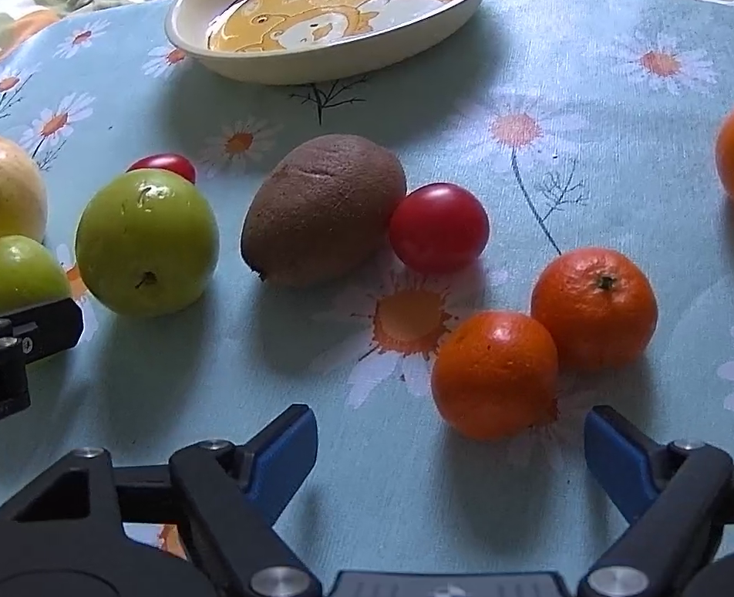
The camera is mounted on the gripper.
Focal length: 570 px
**Give the pixel coordinates of the empty cream bowl.**
<256, 64>

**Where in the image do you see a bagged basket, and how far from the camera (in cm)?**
Not in the image.

